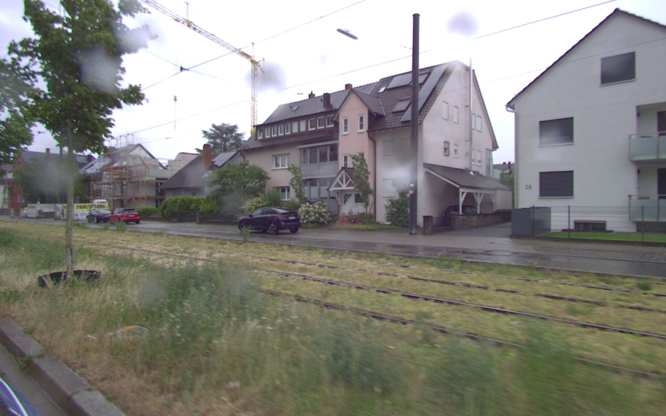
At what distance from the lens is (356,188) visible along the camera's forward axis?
25.5 m

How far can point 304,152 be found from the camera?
3426 centimetres

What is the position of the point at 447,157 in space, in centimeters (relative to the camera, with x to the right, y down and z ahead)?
(839, -358, 2956)

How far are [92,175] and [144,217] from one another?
21.1 meters

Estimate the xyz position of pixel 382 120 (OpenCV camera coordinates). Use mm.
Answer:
(3611, -6139, 29228)

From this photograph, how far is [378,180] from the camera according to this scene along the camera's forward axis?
29318mm

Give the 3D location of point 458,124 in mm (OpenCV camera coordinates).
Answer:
(9689, -6221, 31014)

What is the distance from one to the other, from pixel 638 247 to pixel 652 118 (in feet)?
29.8

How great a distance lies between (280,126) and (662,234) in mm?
28590

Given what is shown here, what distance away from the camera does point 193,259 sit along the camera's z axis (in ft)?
41.1

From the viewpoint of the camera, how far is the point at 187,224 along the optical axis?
3952cm

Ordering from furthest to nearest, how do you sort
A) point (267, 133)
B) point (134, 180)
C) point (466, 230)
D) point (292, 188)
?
point (134, 180) > point (267, 133) > point (292, 188) > point (466, 230)

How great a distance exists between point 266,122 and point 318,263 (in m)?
33.1

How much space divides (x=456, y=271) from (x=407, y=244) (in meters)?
7.32

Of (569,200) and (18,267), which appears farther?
(569,200)

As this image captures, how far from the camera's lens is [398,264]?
36.9ft

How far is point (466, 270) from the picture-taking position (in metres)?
9.98

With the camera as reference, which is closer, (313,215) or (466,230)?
(466,230)

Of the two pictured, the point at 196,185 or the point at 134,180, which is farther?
the point at 134,180

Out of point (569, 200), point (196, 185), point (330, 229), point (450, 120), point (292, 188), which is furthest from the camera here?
point (196, 185)

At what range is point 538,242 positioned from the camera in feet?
54.9

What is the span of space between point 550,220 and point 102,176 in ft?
184

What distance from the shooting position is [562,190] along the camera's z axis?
2172 centimetres
